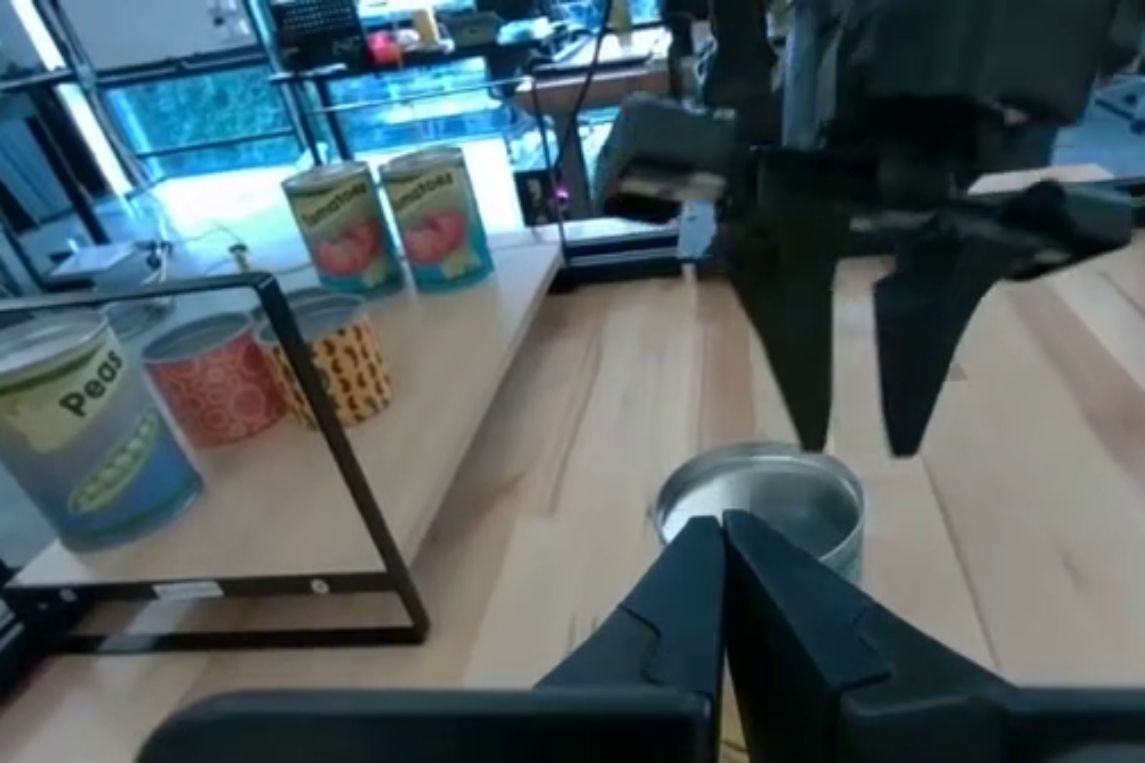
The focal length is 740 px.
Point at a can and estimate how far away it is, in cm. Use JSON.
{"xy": [42, 384], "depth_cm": 32.0}
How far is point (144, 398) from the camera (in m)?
0.37
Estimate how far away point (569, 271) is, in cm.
67.6
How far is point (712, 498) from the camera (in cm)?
26.4
